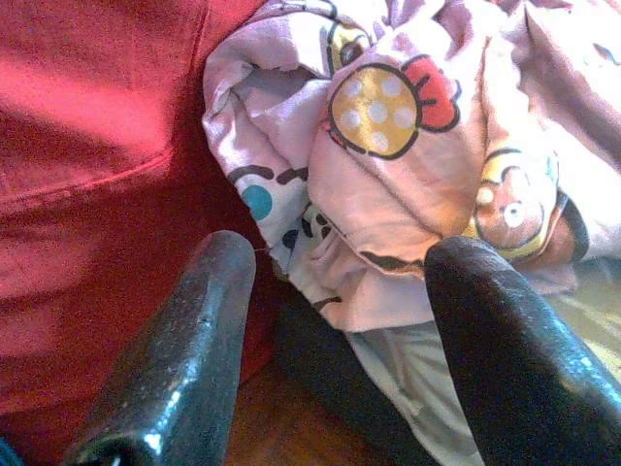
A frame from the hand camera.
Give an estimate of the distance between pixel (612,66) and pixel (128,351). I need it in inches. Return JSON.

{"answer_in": 12.9}

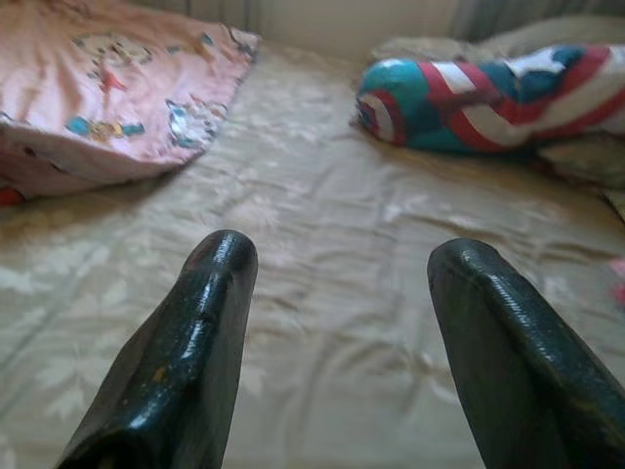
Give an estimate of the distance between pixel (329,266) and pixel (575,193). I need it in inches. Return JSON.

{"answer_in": 28.0}

